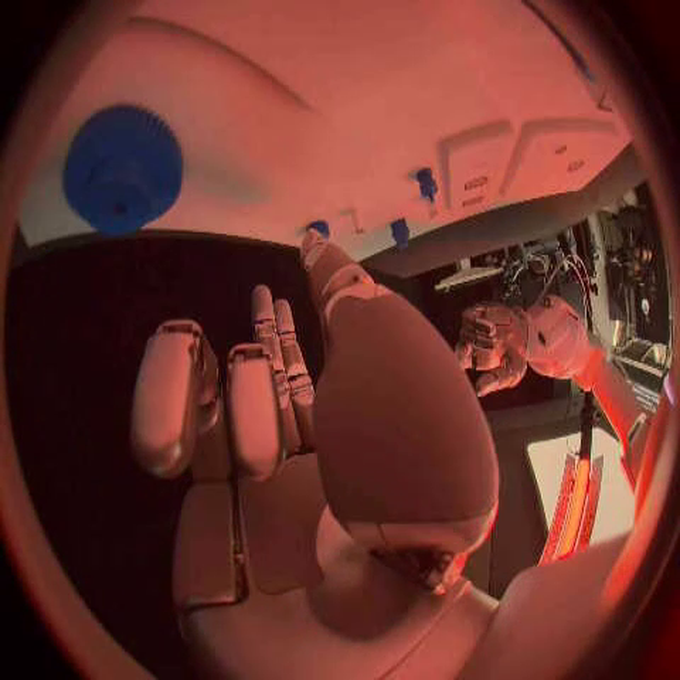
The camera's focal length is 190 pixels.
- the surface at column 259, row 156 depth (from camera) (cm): 8
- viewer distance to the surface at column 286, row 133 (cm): 7
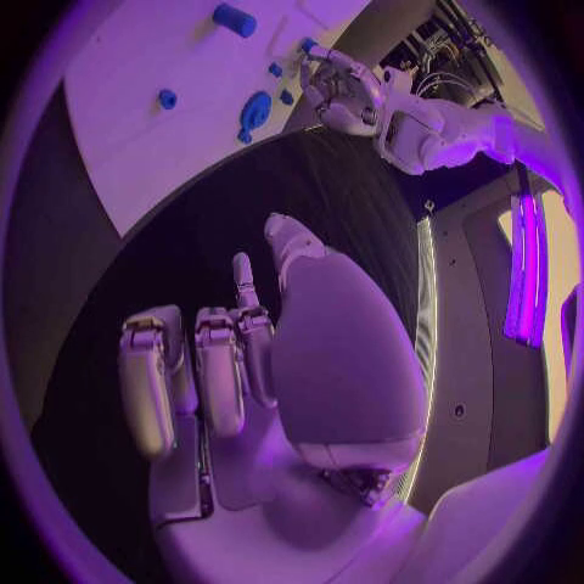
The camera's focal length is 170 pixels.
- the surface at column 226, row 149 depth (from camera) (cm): 25
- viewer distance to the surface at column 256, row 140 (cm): 30
